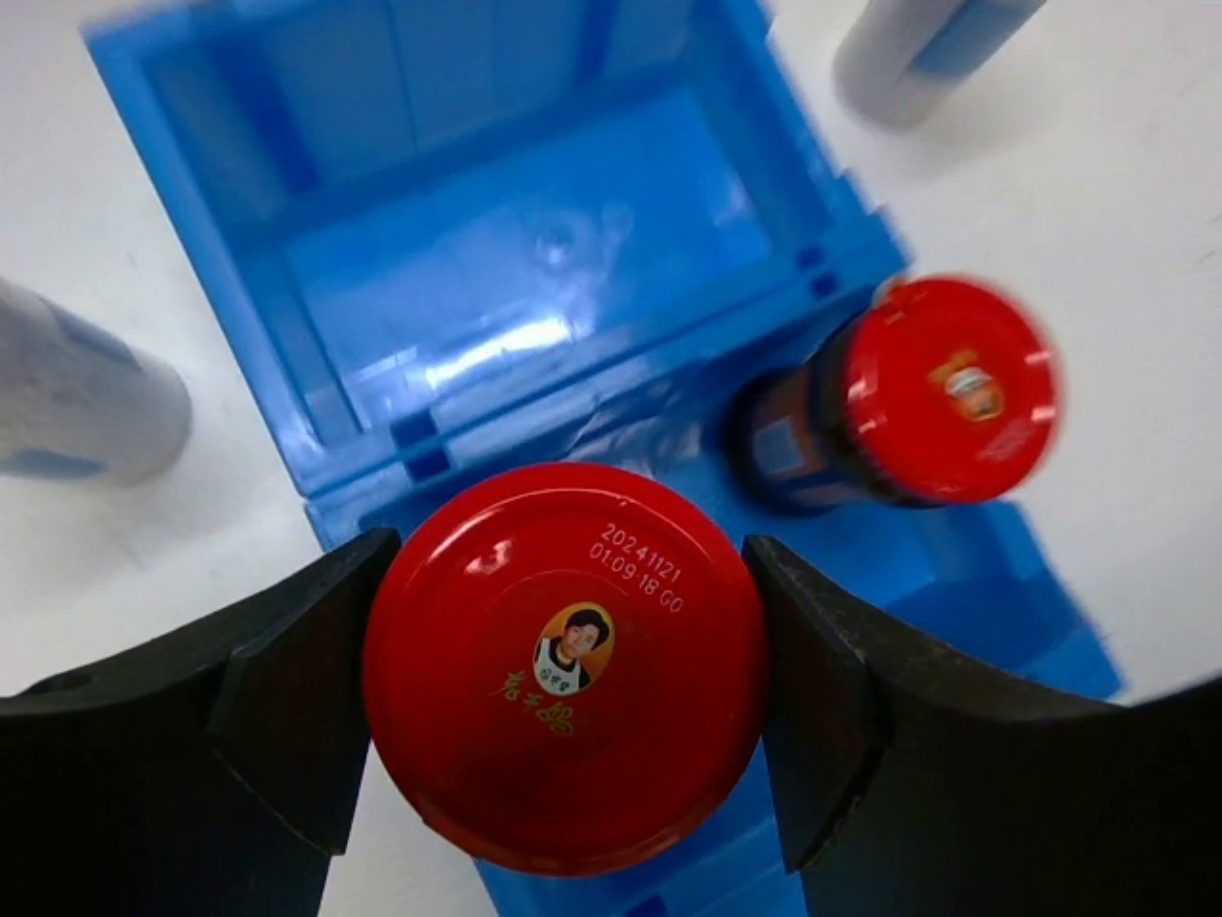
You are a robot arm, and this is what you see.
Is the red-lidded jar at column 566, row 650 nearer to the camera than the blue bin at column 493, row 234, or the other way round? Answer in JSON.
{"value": "red-lidded jar"}
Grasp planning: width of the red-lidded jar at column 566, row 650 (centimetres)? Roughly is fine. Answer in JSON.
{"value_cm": 6}
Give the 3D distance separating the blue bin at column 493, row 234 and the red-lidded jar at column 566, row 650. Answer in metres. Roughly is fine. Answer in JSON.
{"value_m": 0.26}
